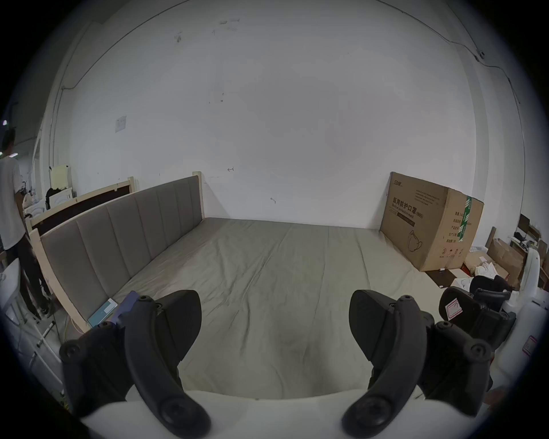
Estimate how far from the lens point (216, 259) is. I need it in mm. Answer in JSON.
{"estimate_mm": 760}
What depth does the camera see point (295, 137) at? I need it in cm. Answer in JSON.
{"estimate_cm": 103.8}
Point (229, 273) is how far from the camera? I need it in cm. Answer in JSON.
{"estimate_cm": 66.9}
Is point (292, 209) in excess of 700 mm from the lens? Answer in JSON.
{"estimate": true}
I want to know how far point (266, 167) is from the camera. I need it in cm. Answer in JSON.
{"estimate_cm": 113.7}
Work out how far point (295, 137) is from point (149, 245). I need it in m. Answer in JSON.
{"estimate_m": 1.122}
